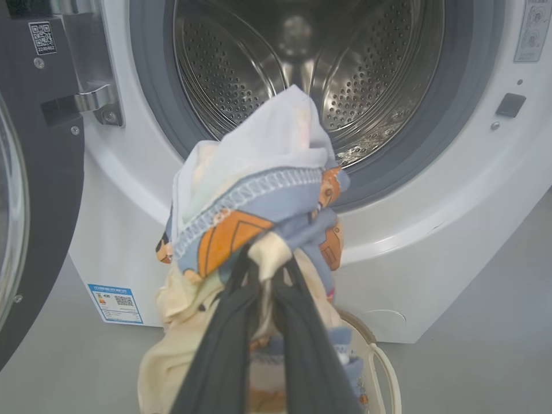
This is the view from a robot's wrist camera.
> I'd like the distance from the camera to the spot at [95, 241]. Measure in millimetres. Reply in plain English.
From the viewpoint of this photo, the spot at [95, 241] is 353 mm away.
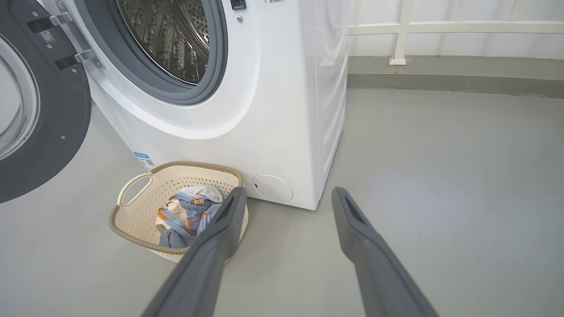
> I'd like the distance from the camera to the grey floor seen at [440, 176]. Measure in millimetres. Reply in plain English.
From the viewpoint of this photo, the grey floor seen at [440, 176] is 572 mm away.
